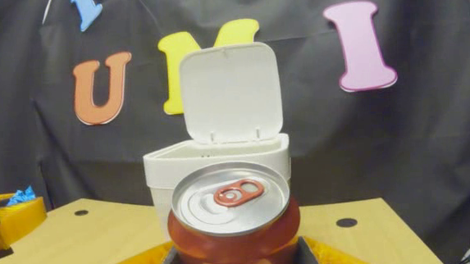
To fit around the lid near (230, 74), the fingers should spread 18 centimetres.
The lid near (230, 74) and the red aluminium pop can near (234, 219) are 39 centimetres apart.
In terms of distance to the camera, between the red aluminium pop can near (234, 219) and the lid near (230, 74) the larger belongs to the lid.
